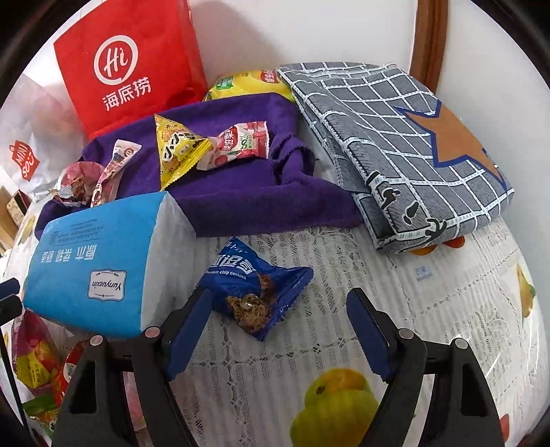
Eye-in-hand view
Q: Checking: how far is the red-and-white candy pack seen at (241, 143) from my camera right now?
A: 18.7 cm
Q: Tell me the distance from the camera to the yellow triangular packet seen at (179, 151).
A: 16.4 cm
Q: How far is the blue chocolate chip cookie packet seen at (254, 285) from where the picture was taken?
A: 11.8 cm
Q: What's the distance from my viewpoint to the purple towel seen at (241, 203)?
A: 13.4 cm
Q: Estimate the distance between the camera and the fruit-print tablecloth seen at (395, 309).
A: 12.0 cm
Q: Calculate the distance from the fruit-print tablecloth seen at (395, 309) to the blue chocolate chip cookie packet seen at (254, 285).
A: 9.4 cm
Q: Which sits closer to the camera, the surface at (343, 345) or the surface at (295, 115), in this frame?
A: the surface at (343, 345)
